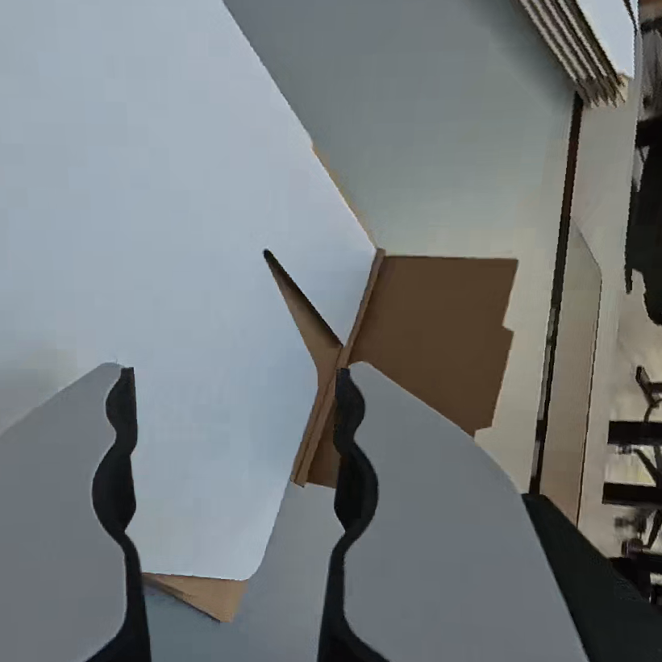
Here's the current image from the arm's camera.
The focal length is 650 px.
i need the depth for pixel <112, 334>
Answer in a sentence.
The estimated depth of pixel <112, 334> from the camera is 6.3 inches.
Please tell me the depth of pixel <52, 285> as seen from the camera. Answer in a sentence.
From the lens, pixel <52, 285> is about 5.7 inches away.
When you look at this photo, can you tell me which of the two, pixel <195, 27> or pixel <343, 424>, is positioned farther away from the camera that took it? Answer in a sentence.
Ranking pixel <195, 27> and pixel <343, 424> by depth, the farther comes out as pixel <195, 27>.
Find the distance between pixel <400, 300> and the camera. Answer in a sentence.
Along the camera's viewing axis, pixel <400, 300> is 10.1 inches out.
